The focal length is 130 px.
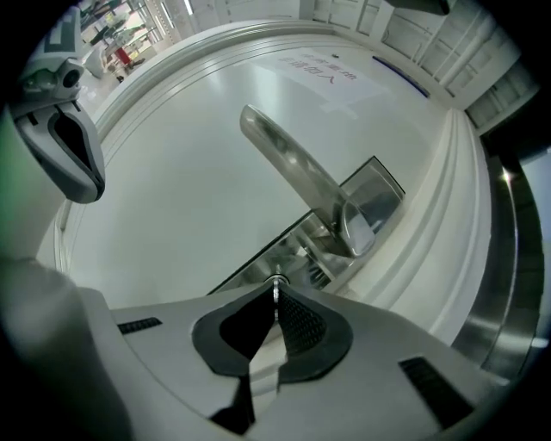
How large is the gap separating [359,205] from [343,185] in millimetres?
29

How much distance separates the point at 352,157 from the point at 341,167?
0.087 feet

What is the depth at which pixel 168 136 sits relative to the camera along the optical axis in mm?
169

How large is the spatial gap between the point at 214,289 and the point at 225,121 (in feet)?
0.76

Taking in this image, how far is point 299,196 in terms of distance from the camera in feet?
0.46

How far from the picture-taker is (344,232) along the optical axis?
0.07m

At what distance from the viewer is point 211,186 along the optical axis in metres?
0.15

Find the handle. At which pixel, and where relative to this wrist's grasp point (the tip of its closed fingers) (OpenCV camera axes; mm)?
[296,171], offset (19, -82, -32)

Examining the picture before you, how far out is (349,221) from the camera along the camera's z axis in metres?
0.07

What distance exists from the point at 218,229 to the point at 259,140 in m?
0.10

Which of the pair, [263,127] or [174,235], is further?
[174,235]

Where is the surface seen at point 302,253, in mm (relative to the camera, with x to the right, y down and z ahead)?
(25, 32, 121)

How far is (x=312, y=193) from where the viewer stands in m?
0.07

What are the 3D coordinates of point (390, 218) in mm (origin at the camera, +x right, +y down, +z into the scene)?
(139, -2, 130)

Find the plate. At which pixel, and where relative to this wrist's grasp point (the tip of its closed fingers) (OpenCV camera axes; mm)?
[257,257], offset (-12, -15, 20)

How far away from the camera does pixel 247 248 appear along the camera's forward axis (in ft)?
0.44

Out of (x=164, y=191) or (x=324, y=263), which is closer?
(x=324, y=263)

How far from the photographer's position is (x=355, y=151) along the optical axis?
0.15 m

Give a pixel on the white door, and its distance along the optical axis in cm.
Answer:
(189, 145), 16.1 cm
